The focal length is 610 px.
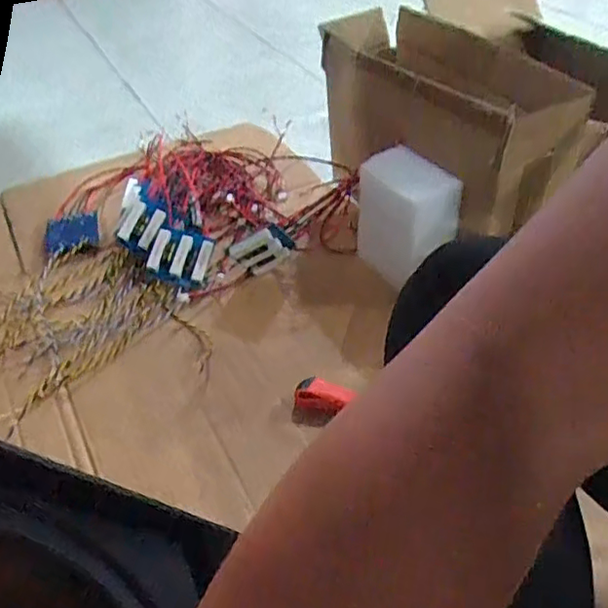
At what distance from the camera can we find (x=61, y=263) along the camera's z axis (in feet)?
2.830

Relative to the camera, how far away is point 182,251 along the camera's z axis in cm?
83.9

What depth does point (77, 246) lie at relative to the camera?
88.3cm

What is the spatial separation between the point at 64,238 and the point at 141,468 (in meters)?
0.415

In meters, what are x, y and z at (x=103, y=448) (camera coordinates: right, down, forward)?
(-0.212, 0.153, 0.644)

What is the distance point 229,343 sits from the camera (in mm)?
757

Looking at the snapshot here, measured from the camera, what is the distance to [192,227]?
2.852 ft

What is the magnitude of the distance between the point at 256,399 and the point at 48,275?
36.7 cm

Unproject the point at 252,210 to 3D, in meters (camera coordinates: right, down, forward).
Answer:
(-0.081, -0.147, 0.960)

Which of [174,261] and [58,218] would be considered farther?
[58,218]

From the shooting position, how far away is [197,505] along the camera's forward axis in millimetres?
593

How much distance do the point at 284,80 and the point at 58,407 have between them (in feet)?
2.699

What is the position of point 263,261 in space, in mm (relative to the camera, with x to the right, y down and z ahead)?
(-55, -58, 826)

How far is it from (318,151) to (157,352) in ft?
1.752

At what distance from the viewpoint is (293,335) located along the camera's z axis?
74.7 cm

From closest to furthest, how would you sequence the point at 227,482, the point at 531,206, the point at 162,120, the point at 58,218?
1. the point at 227,482
2. the point at 531,206
3. the point at 58,218
4. the point at 162,120

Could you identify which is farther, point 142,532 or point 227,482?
point 227,482

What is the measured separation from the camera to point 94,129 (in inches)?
51.70

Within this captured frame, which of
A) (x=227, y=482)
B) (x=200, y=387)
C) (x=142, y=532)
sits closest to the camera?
(x=142, y=532)

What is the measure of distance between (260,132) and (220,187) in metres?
0.241

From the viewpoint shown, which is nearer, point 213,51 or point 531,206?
point 531,206

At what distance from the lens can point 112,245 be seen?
89.7 cm

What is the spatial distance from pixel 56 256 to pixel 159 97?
600 millimetres
